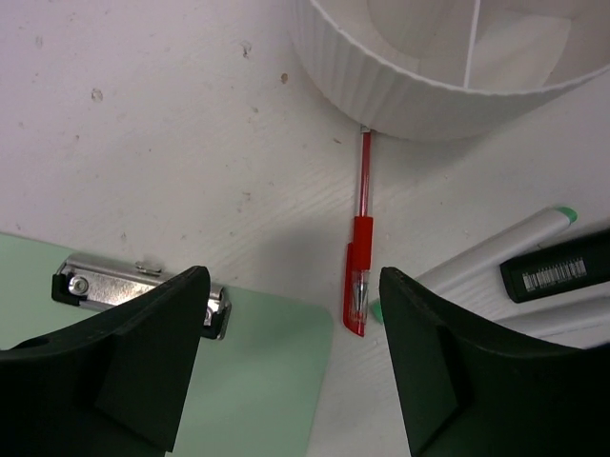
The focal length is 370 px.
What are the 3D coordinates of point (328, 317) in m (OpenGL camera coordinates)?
(0.012, -0.047, -0.209)

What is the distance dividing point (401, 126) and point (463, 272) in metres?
0.093

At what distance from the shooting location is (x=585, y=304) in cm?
20.7

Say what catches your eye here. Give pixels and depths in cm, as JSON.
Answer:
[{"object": "white round organizer", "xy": [429, 90], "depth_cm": 12.3}, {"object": "red pen", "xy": [359, 259], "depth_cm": 20.3}, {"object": "green clipboard", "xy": [248, 390], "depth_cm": 20.9}]

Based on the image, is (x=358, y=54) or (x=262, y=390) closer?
(x=358, y=54)

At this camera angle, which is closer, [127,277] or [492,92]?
[492,92]

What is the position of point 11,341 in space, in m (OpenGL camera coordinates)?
(-0.169, -0.062, -0.211)

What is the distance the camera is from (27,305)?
21.1 cm

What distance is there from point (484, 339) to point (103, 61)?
9.35 inches

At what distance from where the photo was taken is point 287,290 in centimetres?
21.0

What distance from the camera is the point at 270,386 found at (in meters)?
0.209

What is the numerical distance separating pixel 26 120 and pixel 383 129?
202 mm

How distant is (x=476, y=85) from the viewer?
0.194 meters

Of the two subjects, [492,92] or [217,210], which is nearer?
[492,92]

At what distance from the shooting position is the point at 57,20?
0.211 metres

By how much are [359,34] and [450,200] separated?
0.341ft

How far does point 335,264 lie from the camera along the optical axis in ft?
0.687

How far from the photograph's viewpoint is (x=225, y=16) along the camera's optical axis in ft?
0.689
